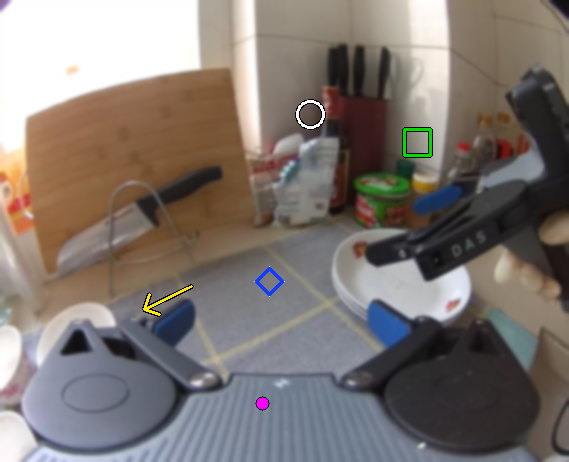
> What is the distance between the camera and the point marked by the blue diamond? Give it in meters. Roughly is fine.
0.36m
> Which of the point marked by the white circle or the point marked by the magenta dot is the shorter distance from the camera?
the point marked by the magenta dot
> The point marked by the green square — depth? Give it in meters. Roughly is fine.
0.46m
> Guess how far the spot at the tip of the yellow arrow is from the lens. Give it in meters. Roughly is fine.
0.31m
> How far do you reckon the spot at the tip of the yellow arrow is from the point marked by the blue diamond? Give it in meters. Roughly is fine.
0.18m
